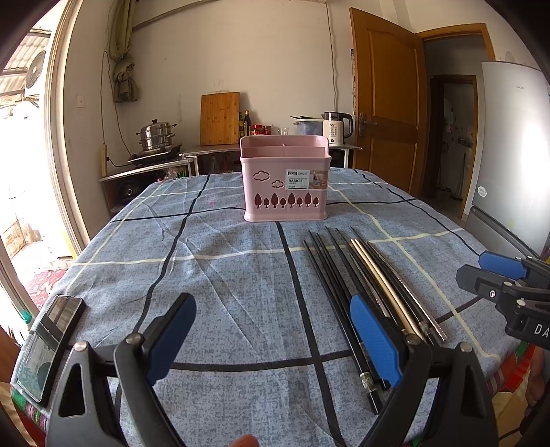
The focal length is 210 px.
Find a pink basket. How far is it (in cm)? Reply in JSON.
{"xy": [285, 170], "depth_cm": 32.2}
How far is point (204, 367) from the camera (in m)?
0.139
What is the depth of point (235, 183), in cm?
55.9
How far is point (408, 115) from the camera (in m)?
1.283
